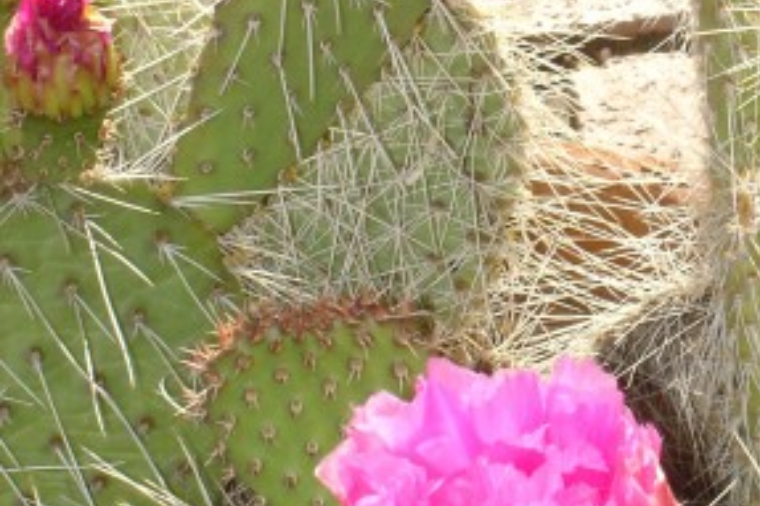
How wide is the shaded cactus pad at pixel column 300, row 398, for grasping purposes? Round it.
0.05 metres
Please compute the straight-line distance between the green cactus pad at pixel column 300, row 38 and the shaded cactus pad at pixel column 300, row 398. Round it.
0.10 metres
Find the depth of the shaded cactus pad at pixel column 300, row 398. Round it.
0.90 metres
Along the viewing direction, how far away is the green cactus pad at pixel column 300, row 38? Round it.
0.95 metres
